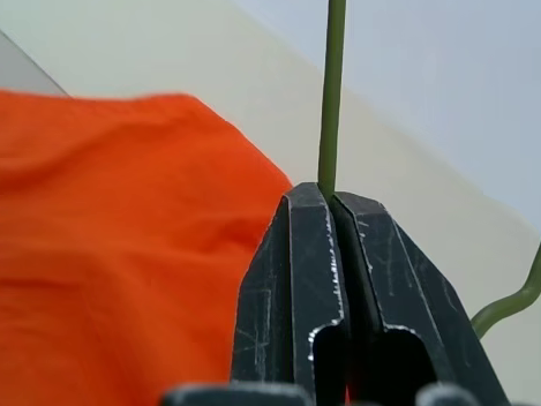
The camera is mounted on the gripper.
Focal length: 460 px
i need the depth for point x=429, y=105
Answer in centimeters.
57.6 centimeters
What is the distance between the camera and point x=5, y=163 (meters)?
0.277 meters
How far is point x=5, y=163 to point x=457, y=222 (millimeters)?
437 millimeters
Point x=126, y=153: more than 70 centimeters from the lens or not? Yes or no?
No
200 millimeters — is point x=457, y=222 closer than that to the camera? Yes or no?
No
